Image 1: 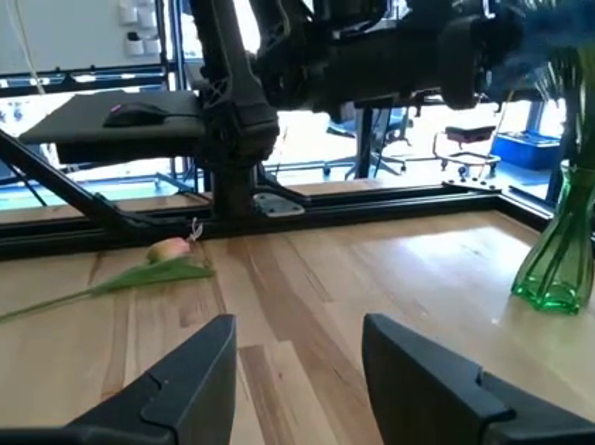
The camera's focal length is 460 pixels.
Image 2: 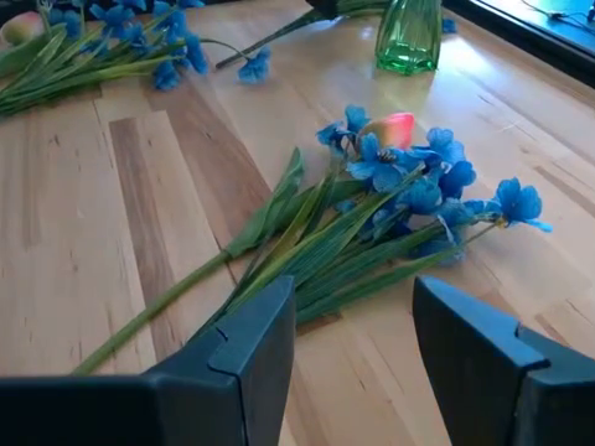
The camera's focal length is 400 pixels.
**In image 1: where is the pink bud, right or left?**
Left.

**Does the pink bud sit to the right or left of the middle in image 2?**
Right.

